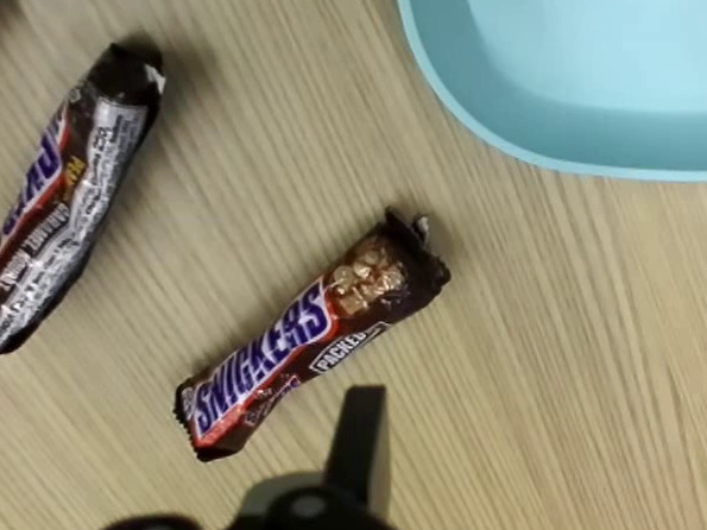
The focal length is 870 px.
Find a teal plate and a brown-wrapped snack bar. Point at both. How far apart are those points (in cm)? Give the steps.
Teal plate: pixel (686, 39), depth: about 29.1 cm
Brown-wrapped snack bar: pixel (385, 281), depth: about 31.1 cm
Offset in the image plane: about 13.0 cm
Depth offset = 31.1 - 29.1 = 2.0 cm
Distance = sqrt(offset in the image plane^2 + depth offset^2) = sqrt(13.0^2 + 2.0^2) = 13.2 cm
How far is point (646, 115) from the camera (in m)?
0.30
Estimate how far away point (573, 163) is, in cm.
28.2
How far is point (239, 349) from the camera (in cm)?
33.1
